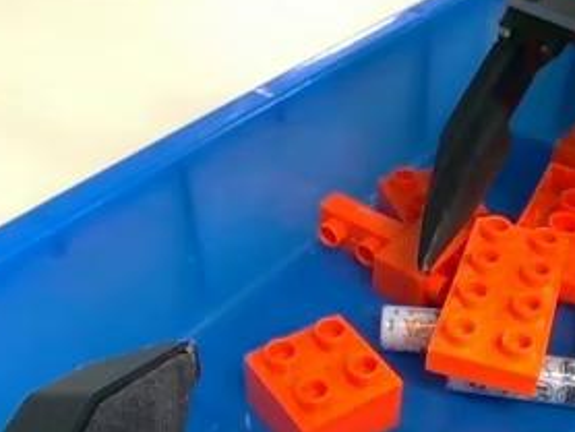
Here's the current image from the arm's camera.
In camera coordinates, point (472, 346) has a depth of 21.4 centimeters.
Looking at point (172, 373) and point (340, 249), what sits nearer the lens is point (172, 373).
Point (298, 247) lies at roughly 27.7 centimeters from the camera.
